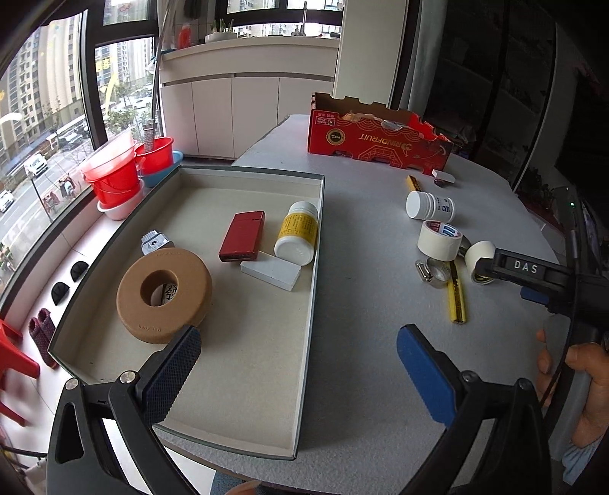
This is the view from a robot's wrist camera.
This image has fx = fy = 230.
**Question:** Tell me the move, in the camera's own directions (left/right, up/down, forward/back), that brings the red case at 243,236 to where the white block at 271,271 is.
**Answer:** 2.9 cm to the right, 3.1 cm down, 1.4 cm back

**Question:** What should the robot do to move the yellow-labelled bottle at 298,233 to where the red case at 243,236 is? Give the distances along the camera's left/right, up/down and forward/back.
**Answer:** 5.1 cm to the left, 0.1 cm down, 1.5 cm forward

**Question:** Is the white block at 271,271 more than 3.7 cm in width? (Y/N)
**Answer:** N

